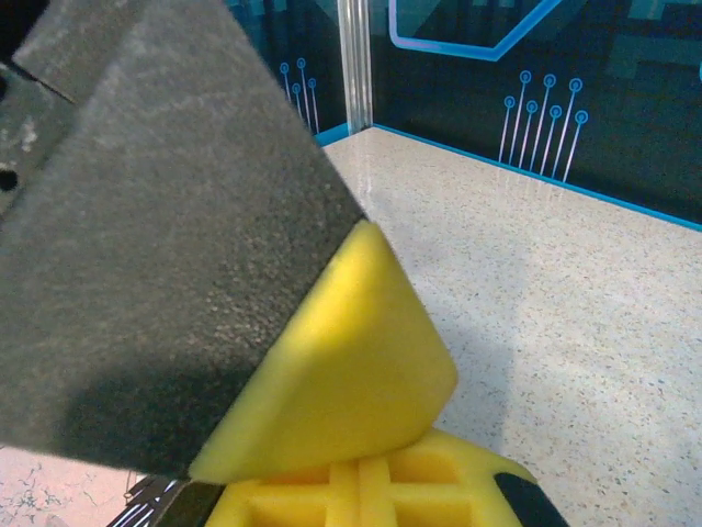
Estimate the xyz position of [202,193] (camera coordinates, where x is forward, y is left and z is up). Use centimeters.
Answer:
(4.5, 1.6, 0.8)

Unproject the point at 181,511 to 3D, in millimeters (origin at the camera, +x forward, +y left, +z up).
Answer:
(56, 23, -32)

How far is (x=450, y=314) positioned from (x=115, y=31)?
406mm

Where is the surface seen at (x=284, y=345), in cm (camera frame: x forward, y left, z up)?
(4.8, 0.8, -0.9)

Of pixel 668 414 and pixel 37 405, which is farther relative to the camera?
pixel 668 414

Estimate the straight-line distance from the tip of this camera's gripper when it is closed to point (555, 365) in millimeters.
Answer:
329

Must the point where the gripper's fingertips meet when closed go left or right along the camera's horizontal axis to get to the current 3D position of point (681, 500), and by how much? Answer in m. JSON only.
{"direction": "right", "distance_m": 0.213}

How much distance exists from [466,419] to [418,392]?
0.299m

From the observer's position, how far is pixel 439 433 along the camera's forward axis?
0.076 m

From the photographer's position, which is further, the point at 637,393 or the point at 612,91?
the point at 612,91

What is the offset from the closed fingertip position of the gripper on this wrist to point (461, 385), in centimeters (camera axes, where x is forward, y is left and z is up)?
(26.6, -8.9, -6.4)

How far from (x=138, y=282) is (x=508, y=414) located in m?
0.343

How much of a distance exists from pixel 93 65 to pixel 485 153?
2.437 ft

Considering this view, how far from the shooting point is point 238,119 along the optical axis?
4.5cm

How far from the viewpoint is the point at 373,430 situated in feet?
0.206

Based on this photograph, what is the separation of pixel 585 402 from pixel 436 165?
0.445 m

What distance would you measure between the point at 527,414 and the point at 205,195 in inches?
13.69

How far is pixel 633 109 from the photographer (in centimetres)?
53.1

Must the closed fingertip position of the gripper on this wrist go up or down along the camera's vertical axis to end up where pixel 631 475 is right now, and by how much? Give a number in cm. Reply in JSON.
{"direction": "down", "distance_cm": 10.8}

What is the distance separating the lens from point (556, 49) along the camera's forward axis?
566 mm

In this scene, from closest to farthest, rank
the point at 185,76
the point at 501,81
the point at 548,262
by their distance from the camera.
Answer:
the point at 185,76 < the point at 548,262 < the point at 501,81

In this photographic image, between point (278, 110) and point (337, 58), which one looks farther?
point (337, 58)

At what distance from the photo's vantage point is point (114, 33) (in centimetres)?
4.4

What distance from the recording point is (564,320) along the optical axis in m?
0.407

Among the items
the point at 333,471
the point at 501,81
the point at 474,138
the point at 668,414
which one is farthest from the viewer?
the point at 474,138

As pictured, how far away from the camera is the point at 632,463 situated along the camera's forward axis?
0.297 metres

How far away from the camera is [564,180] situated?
0.639 m
